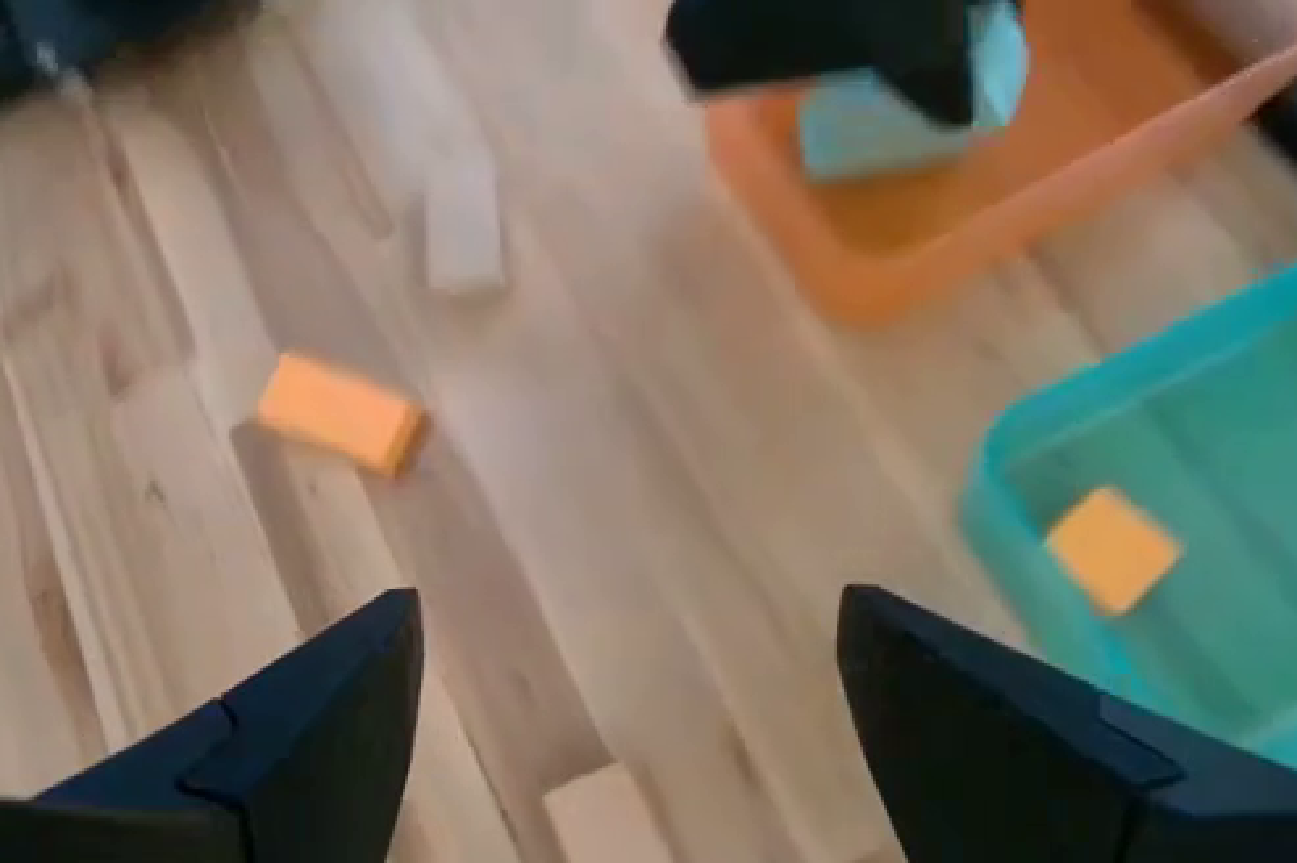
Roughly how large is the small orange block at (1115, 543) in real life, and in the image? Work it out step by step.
Actual size ≈ 3.1 cm
Edge pixels: (1076, 583), (1145, 514)
Size in pixels = √((1145 - 1076)² + (583 - 514)²) = 98 px
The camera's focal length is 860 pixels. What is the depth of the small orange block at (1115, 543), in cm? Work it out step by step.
Distance = focal length × actual size / size in pixels = 860 × 3.1 / 98 = 27.2 cm
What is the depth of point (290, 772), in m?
0.07
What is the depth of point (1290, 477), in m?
0.29
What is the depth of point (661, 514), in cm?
32.4
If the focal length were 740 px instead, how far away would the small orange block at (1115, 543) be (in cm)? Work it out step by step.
Distance = focal length × actual size / size in pixels = 740 × 3.1 / 98 = 23.4 cm
